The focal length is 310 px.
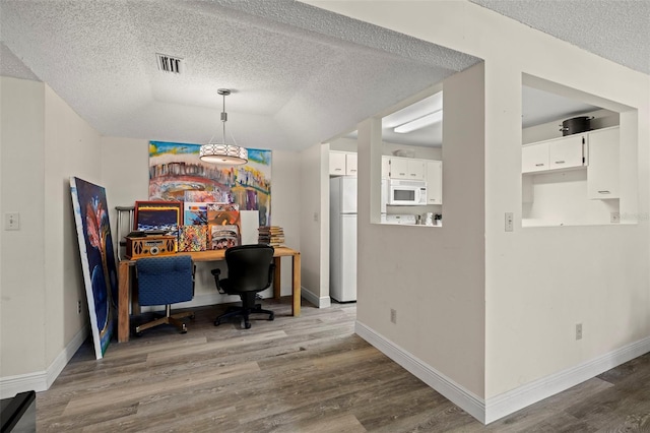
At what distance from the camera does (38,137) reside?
2.21 metres

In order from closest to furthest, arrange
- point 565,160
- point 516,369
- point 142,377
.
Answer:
point 516,369 → point 142,377 → point 565,160

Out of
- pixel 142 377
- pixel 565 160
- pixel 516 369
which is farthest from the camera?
pixel 565 160

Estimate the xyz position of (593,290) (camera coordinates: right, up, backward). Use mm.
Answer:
(2091, -573, -2410)

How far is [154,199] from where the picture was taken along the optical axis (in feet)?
13.1

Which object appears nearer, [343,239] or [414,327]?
[414,327]

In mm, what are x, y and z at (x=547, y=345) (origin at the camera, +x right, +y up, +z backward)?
(1562, -900, -2170)

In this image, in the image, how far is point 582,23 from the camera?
201cm

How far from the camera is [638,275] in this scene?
2.71 meters

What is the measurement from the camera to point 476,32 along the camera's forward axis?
185 cm

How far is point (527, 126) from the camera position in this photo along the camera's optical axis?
444 centimetres

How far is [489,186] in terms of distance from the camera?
1904mm

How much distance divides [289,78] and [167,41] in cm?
102

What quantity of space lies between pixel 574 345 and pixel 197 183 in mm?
4275

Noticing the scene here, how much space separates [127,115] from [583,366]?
4766mm

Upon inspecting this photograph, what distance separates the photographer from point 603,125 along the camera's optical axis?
3668mm

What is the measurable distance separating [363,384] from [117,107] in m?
3.41

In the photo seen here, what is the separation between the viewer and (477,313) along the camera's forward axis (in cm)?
194

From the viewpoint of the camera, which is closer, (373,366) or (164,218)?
(373,366)

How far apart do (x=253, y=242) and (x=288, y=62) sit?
2631 mm

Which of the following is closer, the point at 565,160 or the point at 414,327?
the point at 414,327

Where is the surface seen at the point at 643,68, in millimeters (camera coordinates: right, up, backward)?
(2711, 1258, -2637)

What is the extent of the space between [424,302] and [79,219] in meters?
2.94
